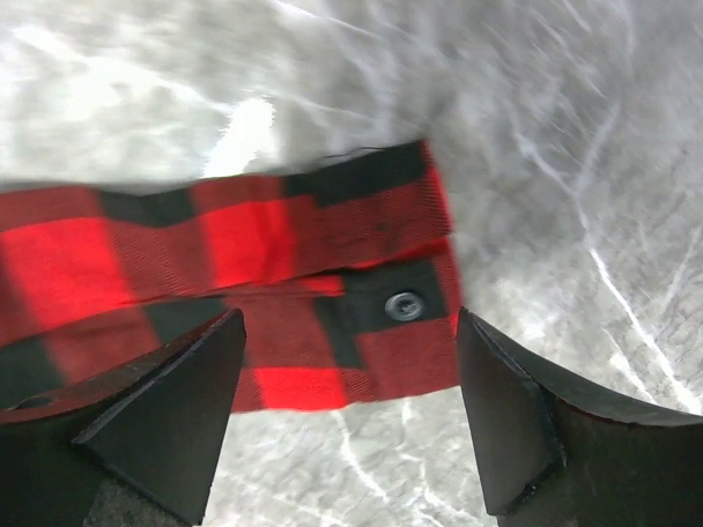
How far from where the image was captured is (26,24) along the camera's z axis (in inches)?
5.37

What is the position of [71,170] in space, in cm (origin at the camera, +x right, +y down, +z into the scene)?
(-9.6, -3.2, 15.8)

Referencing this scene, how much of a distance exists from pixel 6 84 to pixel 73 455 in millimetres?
136

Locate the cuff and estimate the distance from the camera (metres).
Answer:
(332, 292), 0.163 metres

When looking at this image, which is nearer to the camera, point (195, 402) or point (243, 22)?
point (195, 402)

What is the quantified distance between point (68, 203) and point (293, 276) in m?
0.083

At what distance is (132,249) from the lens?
164 millimetres

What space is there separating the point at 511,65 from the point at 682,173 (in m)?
0.065

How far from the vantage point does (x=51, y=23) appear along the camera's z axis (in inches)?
5.33

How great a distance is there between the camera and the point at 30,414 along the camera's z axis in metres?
0.068

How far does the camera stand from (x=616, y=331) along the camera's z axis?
0.545ft

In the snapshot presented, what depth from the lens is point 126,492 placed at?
0.078 metres

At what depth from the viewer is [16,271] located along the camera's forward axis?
166mm

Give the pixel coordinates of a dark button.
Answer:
[404,304]

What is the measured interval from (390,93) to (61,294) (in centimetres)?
13.9

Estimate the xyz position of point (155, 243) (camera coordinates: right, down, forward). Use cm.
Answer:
(-7.0, -0.7, 16.3)

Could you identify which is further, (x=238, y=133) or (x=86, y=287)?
(x=86, y=287)

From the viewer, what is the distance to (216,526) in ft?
0.833

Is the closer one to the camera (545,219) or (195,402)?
(195,402)
